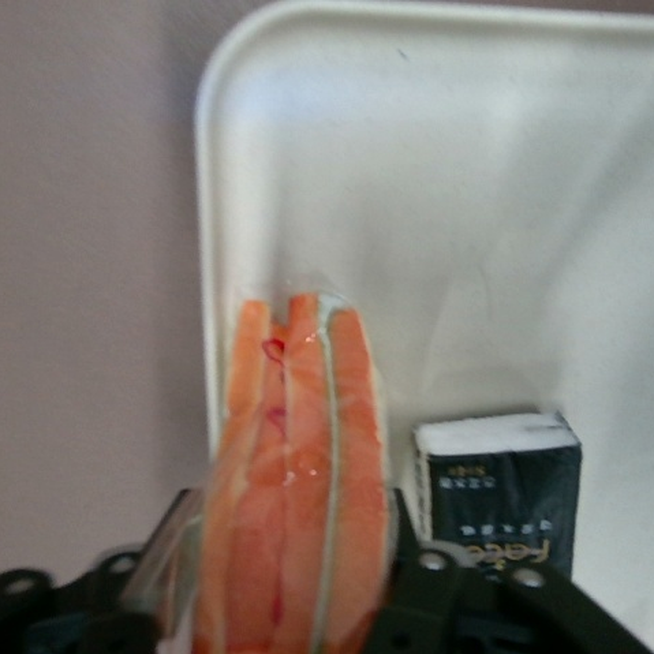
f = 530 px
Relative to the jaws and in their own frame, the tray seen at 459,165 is 5.0 cm to the right, 10.2 cm up and 2.2 cm forward.
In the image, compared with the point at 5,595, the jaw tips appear higher.
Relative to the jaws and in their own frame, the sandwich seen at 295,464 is 0.2 cm to the right, 2.4 cm up and 2.7 cm back.
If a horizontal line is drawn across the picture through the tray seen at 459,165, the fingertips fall below it.
